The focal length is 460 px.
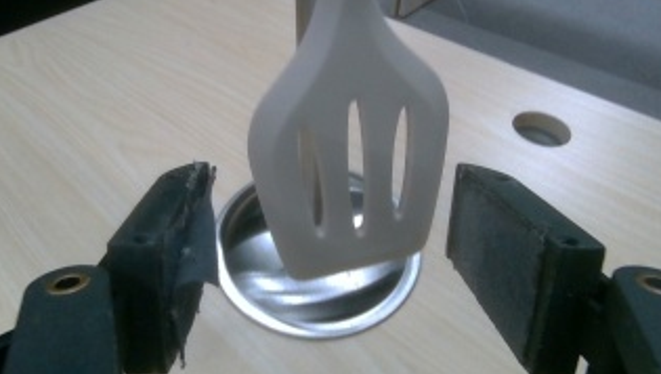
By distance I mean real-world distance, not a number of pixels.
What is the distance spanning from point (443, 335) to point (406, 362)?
31mm

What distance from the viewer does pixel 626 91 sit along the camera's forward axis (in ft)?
5.120

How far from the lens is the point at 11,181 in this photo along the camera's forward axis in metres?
0.353

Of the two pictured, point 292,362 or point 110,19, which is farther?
point 110,19

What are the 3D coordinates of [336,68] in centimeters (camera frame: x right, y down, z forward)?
(0.2, -3.7, 14.0)

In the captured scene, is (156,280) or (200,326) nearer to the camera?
(156,280)

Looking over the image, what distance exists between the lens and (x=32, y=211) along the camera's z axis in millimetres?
334

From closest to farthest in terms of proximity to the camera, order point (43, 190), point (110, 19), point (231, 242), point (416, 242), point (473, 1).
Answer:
point (416, 242)
point (231, 242)
point (43, 190)
point (110, 19)
point (473, 1)

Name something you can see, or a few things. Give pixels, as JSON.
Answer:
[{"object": "cream-white slotted spatula", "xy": [349, 158]}]

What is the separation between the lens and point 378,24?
0.454ft

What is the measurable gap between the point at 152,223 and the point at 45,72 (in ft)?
1.615

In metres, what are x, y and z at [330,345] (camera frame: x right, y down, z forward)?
(-0.001, 0.095, 0.282)

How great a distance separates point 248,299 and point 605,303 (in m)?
0.245

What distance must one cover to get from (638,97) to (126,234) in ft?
5.949

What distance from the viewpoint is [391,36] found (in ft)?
0.468

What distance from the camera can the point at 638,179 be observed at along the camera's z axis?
393 mm

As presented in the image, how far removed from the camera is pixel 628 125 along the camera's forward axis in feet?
1.452

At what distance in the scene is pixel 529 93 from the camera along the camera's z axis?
467 millimetres
